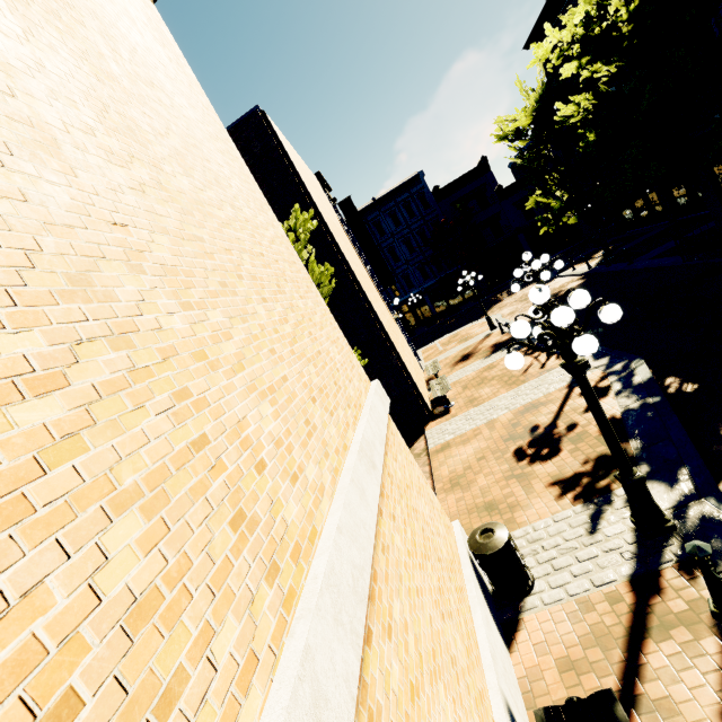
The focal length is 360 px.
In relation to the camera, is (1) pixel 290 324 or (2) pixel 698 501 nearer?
(1) pixel 290 324

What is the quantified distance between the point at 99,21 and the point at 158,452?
3603 millimetres

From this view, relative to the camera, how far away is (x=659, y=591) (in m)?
4.21

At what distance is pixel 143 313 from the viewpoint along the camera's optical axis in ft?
5.41

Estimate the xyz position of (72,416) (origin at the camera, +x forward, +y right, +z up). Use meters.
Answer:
(1.12, -0.90, -0.17)

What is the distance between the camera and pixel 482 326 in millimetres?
22812

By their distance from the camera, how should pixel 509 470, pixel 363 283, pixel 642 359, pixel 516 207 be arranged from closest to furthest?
pixel 509 470, pixel 642 359, pixel 363 283, pixel 516 207

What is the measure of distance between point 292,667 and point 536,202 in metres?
27.0

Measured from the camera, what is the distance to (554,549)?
5.41 metres

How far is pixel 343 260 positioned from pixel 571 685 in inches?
442

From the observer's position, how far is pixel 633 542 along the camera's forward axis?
4887 mm

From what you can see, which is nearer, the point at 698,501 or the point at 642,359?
the point at 698,501

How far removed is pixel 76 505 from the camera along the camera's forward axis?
1008mm

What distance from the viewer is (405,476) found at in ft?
14.9

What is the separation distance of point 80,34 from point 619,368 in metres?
11.2

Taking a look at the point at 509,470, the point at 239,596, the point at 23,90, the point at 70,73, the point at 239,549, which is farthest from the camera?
the point at 509,470

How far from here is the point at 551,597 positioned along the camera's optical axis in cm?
479

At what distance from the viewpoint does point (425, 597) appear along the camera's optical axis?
312cm

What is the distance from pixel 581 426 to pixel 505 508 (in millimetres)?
2705

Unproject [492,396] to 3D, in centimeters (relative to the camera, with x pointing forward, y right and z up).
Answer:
(1192, 434, -117)

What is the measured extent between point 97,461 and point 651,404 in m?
9.14

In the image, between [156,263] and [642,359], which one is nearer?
[156,263]

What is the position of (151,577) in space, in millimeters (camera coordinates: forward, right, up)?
(1100, -637, -658)
